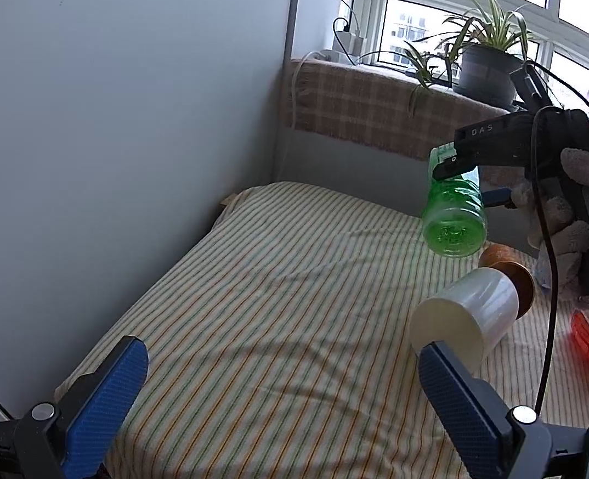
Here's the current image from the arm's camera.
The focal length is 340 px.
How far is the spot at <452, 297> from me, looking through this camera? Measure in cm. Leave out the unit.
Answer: 23.1
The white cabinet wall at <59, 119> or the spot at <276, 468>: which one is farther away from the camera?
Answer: white cabinet wall at <59, 119>
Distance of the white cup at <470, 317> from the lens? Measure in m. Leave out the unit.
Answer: 0.215
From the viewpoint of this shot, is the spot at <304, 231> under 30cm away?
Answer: no
